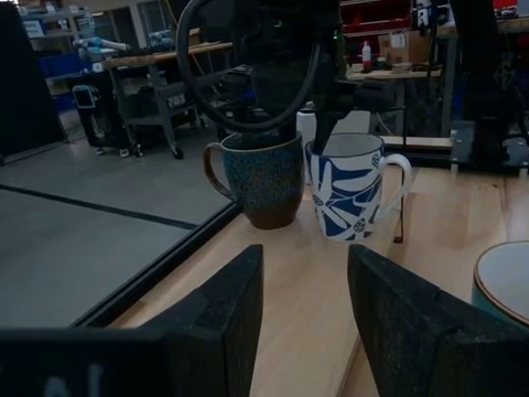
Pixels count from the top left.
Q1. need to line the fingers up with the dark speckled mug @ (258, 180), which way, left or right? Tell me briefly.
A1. Left, that's it.

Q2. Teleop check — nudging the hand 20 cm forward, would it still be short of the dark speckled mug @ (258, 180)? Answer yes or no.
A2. Yes

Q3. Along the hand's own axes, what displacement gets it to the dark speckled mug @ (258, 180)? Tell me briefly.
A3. It's 3.5 cm left, 6.1 cm down and 29.7 cm forward.

